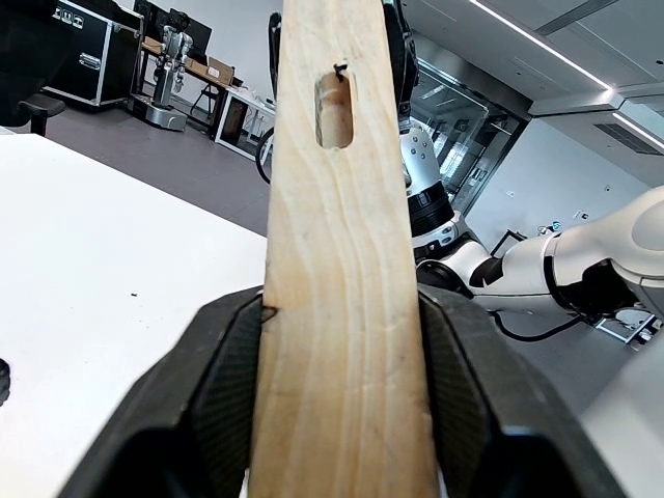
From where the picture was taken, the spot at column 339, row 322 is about three inches away.
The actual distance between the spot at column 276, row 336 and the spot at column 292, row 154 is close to two inches.
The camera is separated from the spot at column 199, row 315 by three inches.
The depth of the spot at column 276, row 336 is three inches.
